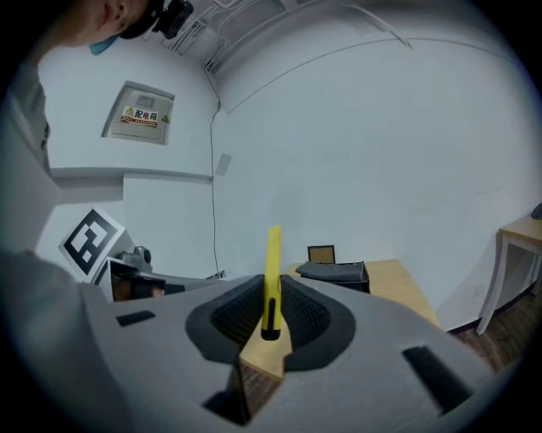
Input: How far from the camera would you say the point at (227, 221) is in cm?
Output: 108.2
Input: i need the depth for the box located at (337, 274)
I need it in cm.
Output: 39.1
Input: Tell which is farther away: the point at (316, 182) or the point at (273, 149).
Output: point at (273, 149)
Input: Along the viewing direction, how far away is the point at (230, 187) in cm?
Output: 105.2
Input: From where this photo was taken, how far away is the point at (293, 237) in cm?
Output: 76.6
Input: what depth is the point at (325, 152) at
I need it in cm.
Output: 63.8
Input: Find the distance between the point at (236, 134) and the camera. I need it in cm.
Output: 100.9
